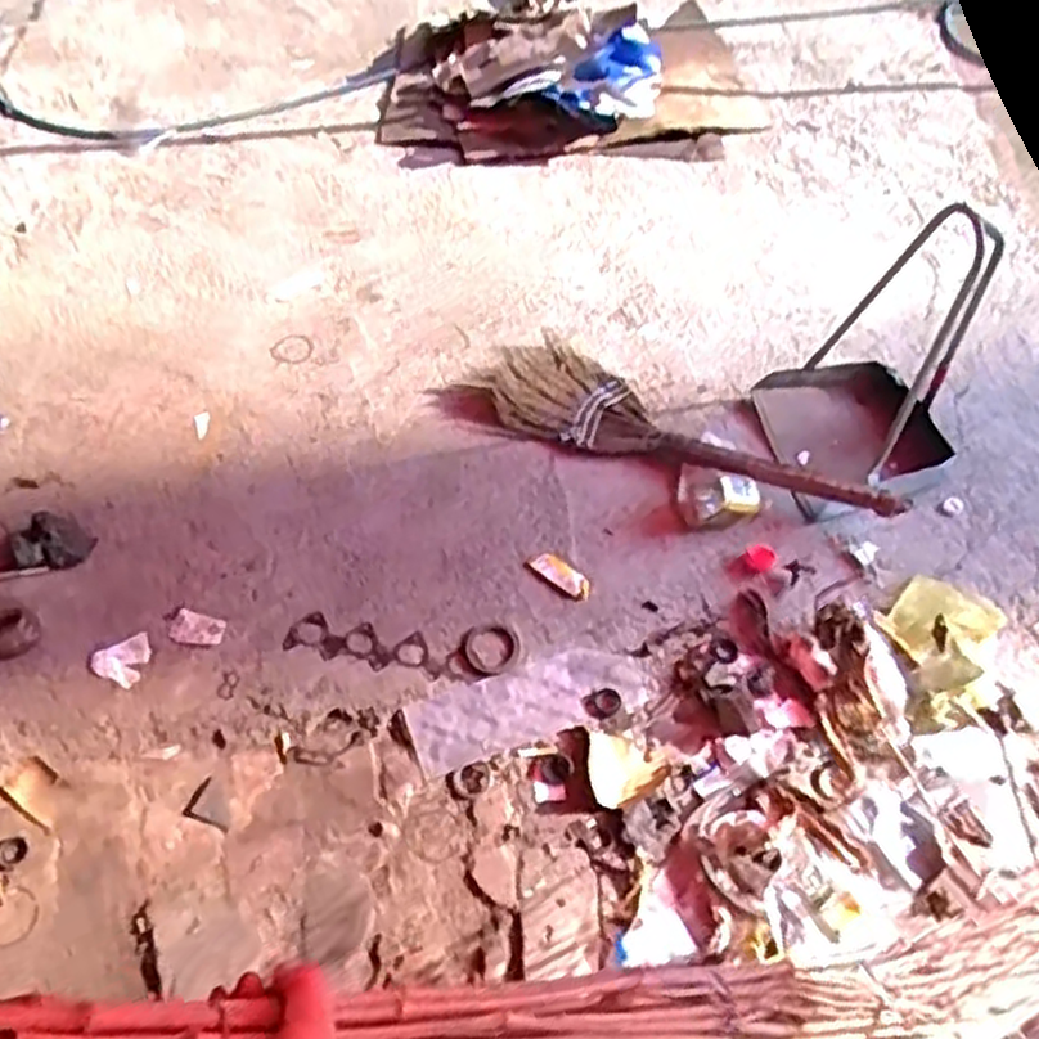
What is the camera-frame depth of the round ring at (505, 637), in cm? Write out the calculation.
Edge pixels: (461, 649), (523, 649)
Actual span parallel to the image plane ≈ 10.5 cm
Apparent span = 523 - 461 = 62 px
Focal length ≈ 970 px
Depth = focal length · actual span / apparent span = 970 · 10.5 / 62 = 164.3 cm
